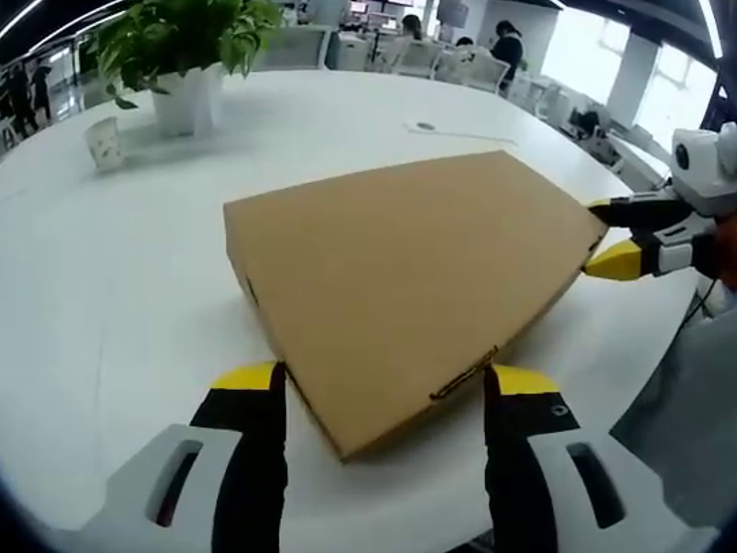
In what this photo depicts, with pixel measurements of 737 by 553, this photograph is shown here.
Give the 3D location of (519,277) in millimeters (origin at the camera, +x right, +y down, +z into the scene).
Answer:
(89, 2, 154)

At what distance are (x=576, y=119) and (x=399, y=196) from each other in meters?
5.116

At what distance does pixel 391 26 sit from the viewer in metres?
2.497

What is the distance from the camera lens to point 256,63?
1.303 metres

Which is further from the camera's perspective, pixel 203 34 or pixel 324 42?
pixel 324 42

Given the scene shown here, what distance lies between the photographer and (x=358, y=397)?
10.2cm

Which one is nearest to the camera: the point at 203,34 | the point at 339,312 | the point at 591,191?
the point at 339,312

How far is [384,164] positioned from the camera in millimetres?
402

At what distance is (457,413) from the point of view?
18.8 centimetres

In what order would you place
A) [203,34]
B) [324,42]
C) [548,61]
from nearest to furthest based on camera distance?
[203,34] < [324,42] < [548,61]

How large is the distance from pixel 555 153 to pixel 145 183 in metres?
0.913

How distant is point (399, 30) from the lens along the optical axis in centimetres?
226.2

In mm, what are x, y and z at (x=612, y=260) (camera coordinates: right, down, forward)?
(176, -6, 154)

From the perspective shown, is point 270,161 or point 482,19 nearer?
point 270,161

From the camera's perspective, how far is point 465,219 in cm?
18.1

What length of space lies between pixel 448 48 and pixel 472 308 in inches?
140.84

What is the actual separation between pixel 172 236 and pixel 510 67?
3.510 m

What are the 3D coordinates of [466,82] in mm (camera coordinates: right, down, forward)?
(1034, -2033, 2430)

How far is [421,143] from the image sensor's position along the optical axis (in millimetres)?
474

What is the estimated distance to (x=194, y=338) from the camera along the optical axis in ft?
0.636

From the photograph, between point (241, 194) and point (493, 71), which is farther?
point (493, 71)

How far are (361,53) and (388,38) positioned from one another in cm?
38.5

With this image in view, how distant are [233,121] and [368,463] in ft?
1.872
